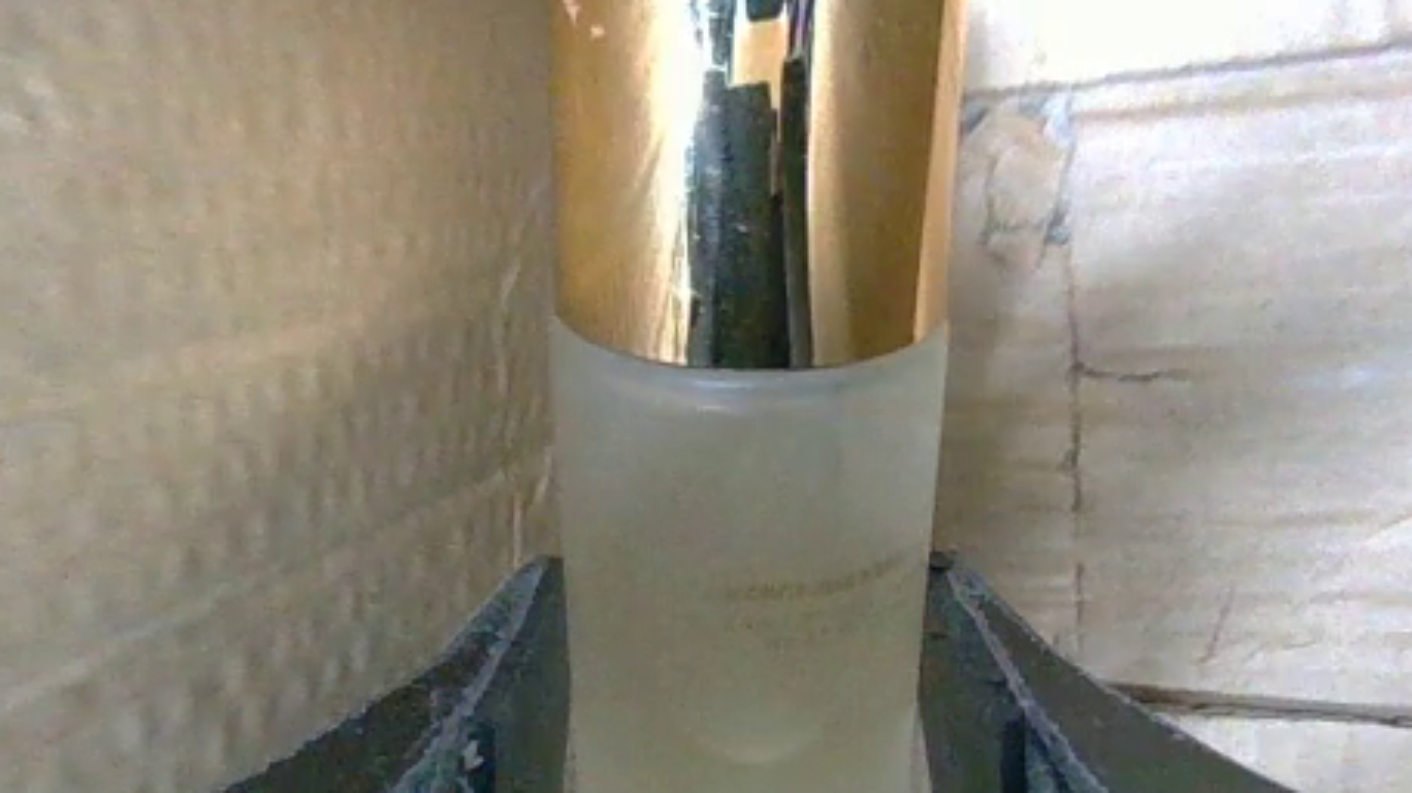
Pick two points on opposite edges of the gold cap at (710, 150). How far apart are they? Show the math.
Physical size ~ 4.0 cm
Edges: (555, 150), (955, 150)
Size in pixels = 955 - 555 = 400 px
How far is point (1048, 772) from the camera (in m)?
0.085
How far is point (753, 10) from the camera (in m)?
0.103
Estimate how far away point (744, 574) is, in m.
0.125
